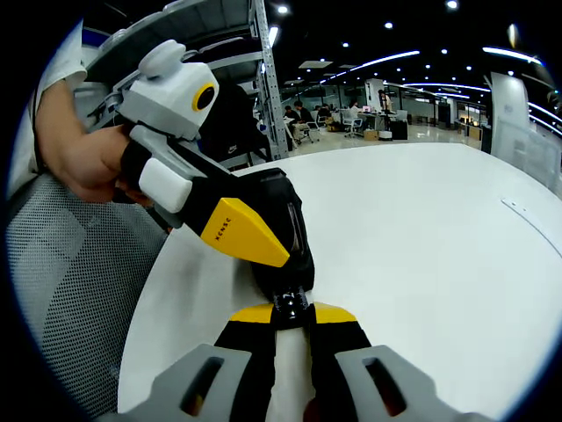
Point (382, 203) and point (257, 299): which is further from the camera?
point (382, 203)
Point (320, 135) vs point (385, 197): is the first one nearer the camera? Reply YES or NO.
NO.
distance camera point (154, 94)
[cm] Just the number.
8.3
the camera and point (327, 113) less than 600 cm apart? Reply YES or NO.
YES.
